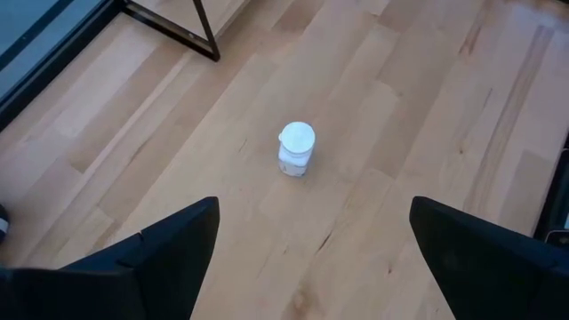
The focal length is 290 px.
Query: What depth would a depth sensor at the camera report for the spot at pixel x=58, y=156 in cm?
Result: About 40.9 centimetres
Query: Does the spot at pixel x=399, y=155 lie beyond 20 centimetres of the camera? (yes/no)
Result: Yes
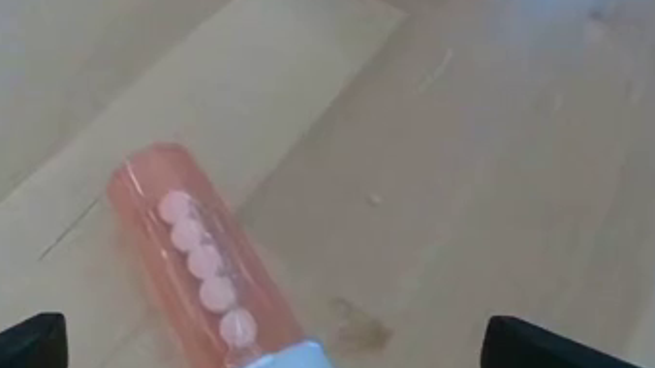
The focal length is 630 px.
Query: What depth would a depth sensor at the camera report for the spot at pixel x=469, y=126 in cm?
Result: About 19.2 centimetres
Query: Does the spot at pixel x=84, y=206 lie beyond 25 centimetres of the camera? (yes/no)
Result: No
